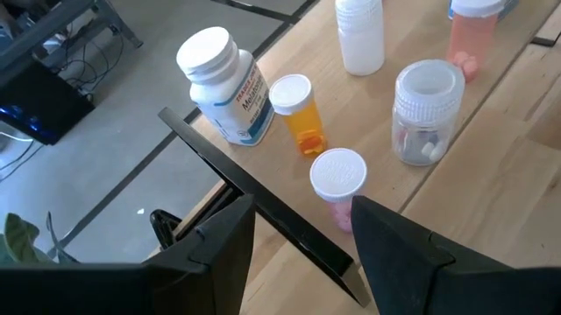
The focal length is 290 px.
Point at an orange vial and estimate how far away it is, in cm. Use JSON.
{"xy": [291, 93], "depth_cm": 16.7}
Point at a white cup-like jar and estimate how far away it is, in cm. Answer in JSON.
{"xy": [431, 81], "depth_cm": 14.6}
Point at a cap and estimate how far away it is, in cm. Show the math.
Position in the image: (337, 171)
Edges: (315, 192), (361, 156)
Apparent span = sqrt((361 - 315)^2 + (192 - 156)^2) = 58 px
Actual span: about 2.7 cm
Distance = focal length * actual span / apparent span = 290 * 2.7 / 58 = 13.5 cm
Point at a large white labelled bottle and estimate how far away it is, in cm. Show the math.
Position in the image: (229, 91)
Edges: (198, 32), (256, 143)
Apparent span = sqrt((256 - 198)^2 + (143 - 32)^2) = 125 px
Actual span: about 9.0 cm
Distance = focal length * actual span / apparent span = 290 * 9.0 / 125 = 20.9 cm
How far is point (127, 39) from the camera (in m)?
2.777
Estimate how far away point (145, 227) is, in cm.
154.9
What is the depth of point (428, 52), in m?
0.231
